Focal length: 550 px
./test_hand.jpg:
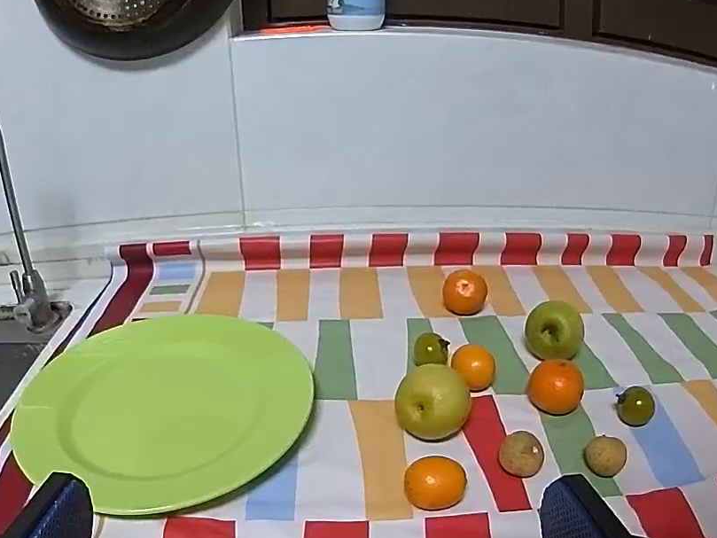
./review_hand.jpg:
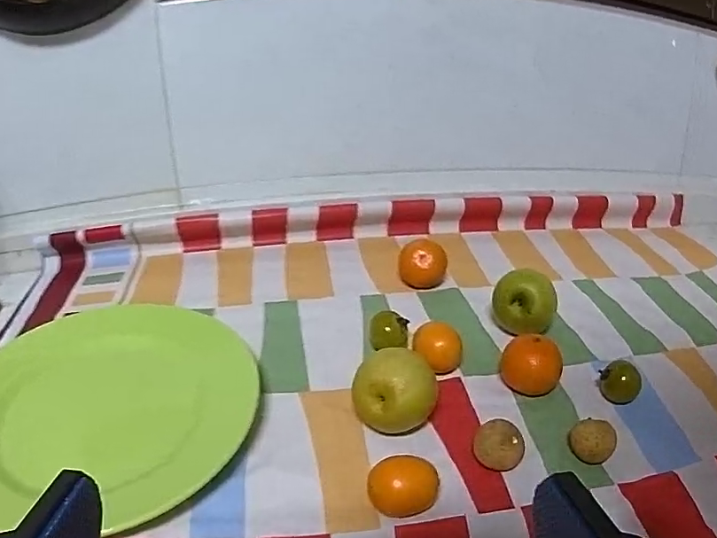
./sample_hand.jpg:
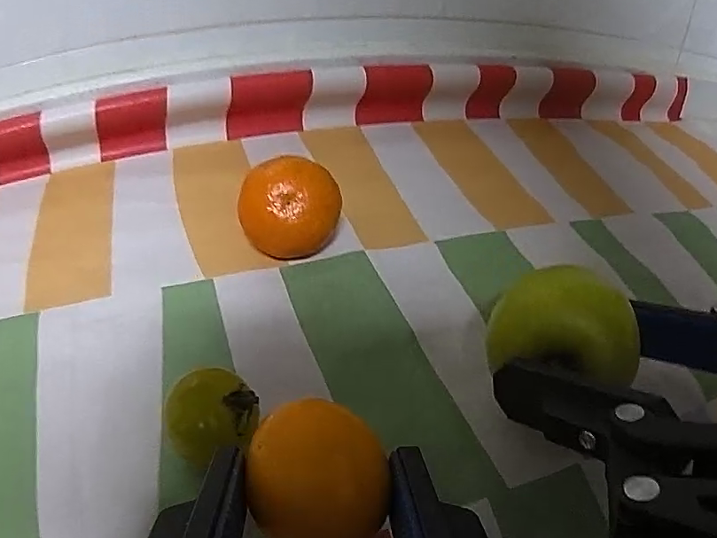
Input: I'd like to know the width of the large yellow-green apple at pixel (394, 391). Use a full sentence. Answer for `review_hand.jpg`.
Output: In reality, the large yellow-green apple at pixel (394, 391) is 1.9 inches wide.
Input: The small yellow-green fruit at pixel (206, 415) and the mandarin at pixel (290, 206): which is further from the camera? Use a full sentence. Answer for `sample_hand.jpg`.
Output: Seen from the camera, of the small yellow-green fruit at pixel (206, 415) and the mandarin at pixel (290, 206) the further one is the mandarin.
